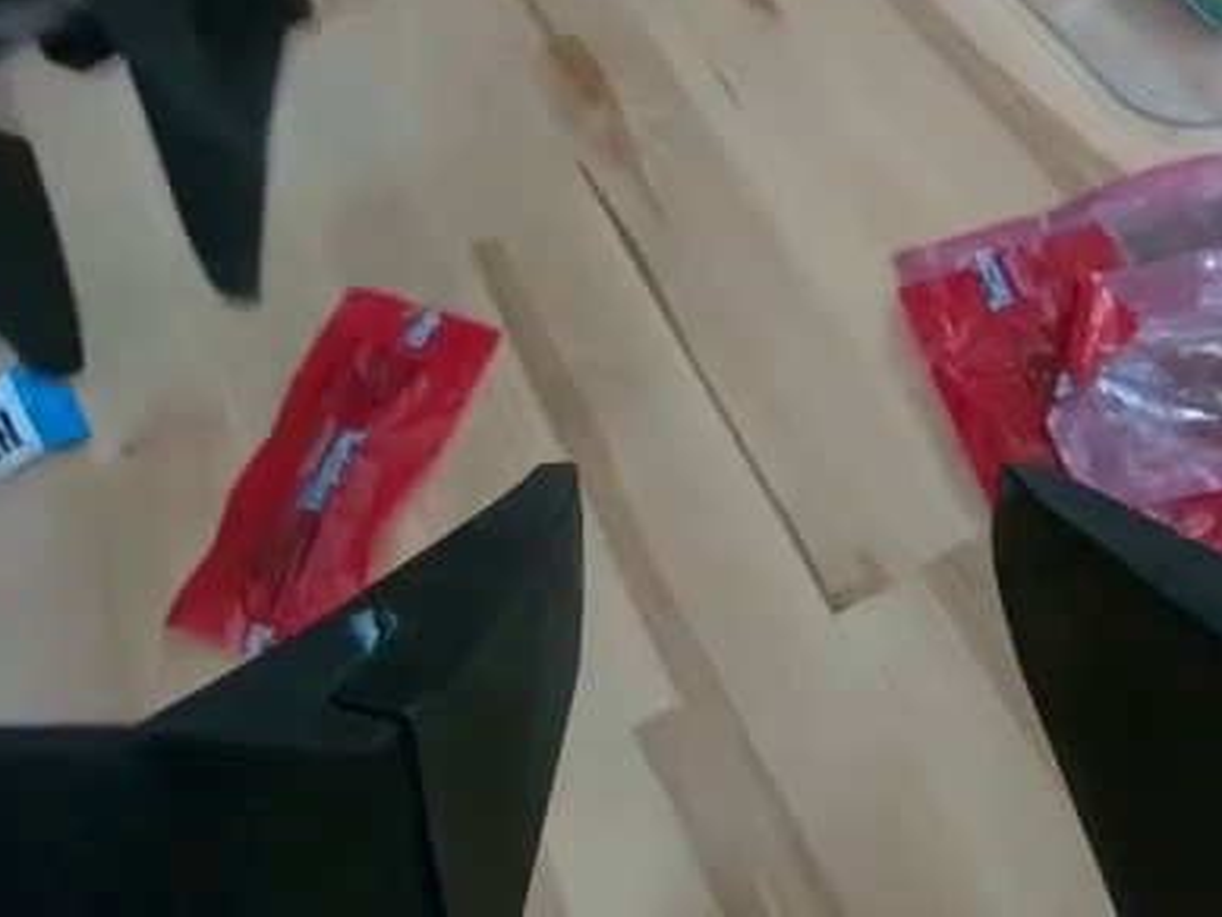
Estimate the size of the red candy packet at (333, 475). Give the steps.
True size ≈ 10.9 cm
Edges: (239, 649), (426, 306)
Size in pixels = √((426 − 239)² + (649 − 306)²) = 391 px
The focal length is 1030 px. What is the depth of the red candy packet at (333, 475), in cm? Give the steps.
Distance from the camera = focal length × true size ÷ size in pixels = 1030 × 10.9 ÷ 391 = 28.7 cm
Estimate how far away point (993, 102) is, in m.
0.32
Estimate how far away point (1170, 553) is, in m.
0.08
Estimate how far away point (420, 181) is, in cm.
33.9
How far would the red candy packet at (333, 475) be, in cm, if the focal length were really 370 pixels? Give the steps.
Distance from the camera = focal length × true size ÷ size in pixels = 370 × 10.9 ÷ 391 = 10.3 cm
